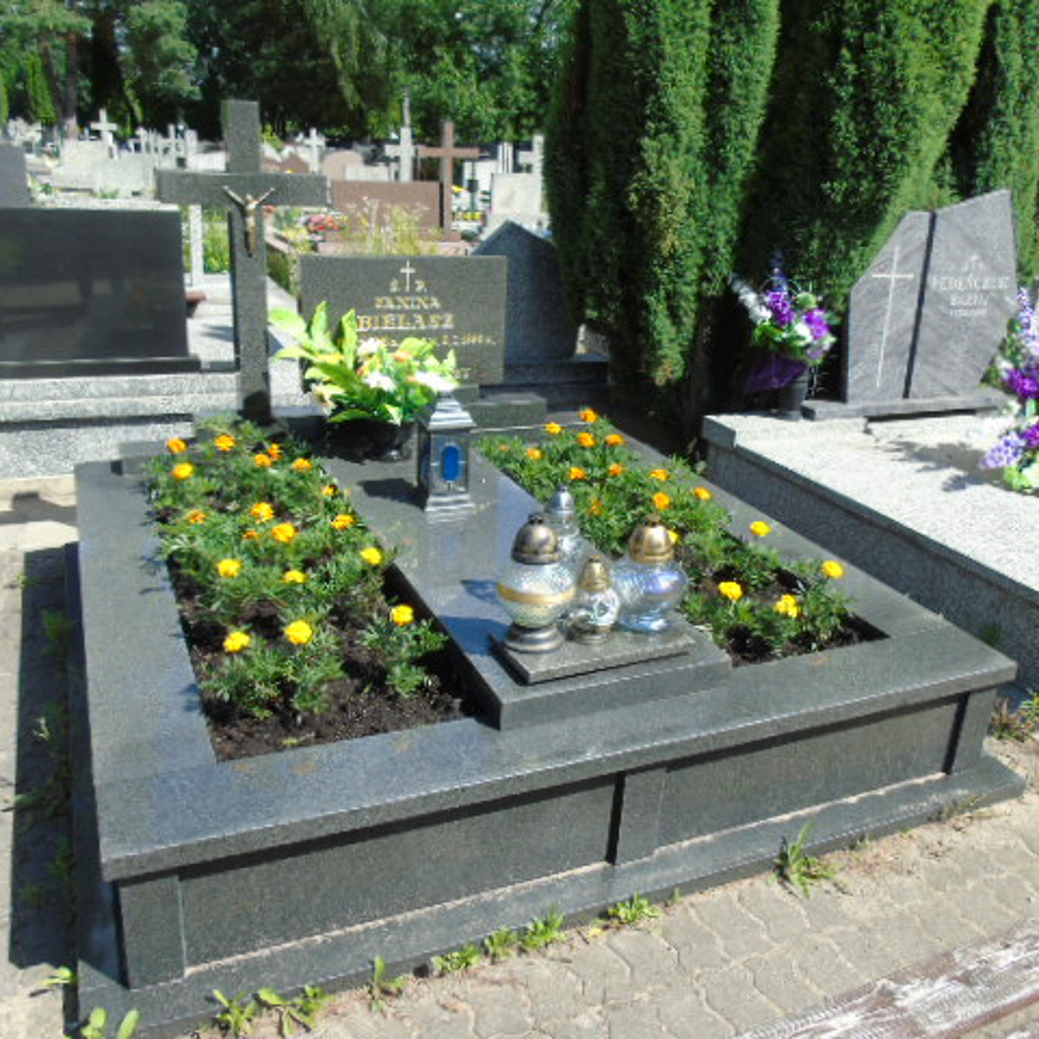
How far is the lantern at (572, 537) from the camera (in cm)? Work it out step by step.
Opposite edges: (561, 483), (577, 579)
Real size ~ 22.7 cm
Size in pixels = sqrt((577 - 561)**2 + (579 - 483)**2) = 97 px
Focal length ~ 1000 px
Distance = focal length * real size / size in pixels = 1000 * 22.7 / 97 = 234.0 cm
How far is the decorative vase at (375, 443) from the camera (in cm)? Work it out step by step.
Opposite edges: (325, 440), (416, 440)
Real size ~ 31.6 cm
Size in pixels = 416 - 325 = 91 px
Distance = focal length * real size / size in pixels = 1000 * 31.6 / 91 = 347.3 cm
